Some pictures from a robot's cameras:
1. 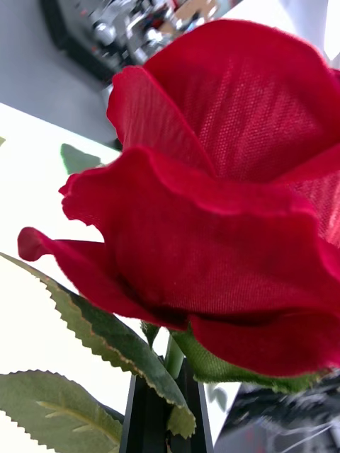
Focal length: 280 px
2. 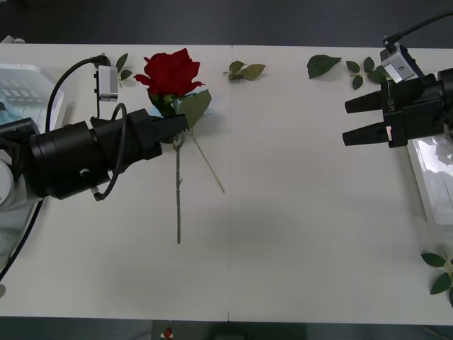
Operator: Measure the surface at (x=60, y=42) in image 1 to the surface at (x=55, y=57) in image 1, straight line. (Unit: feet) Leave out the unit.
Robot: 0.4
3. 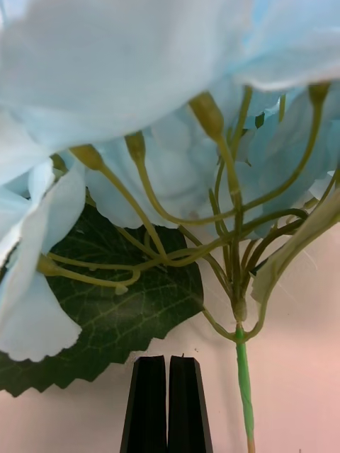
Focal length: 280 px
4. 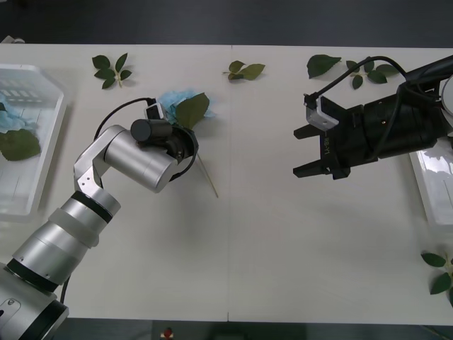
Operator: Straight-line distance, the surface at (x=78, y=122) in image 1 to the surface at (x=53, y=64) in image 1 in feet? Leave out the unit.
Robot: 1.7
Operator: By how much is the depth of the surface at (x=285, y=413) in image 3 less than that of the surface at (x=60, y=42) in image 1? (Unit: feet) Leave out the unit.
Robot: 7.0
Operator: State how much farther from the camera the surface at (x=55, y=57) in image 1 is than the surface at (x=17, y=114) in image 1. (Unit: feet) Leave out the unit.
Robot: 5.7
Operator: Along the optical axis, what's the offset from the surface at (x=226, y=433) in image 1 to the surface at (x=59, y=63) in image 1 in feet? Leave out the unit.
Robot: 4.1
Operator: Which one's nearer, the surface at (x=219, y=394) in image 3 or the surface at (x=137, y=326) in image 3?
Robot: surface at (x=137, y=326) in image 3
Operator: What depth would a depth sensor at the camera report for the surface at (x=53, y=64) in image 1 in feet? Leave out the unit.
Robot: 7.1
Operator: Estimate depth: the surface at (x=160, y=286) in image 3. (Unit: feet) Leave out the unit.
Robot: 0.3
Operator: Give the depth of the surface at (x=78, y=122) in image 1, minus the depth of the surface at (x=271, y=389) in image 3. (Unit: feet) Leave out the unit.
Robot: 6.7
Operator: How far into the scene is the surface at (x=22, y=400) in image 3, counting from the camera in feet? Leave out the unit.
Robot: 0.3
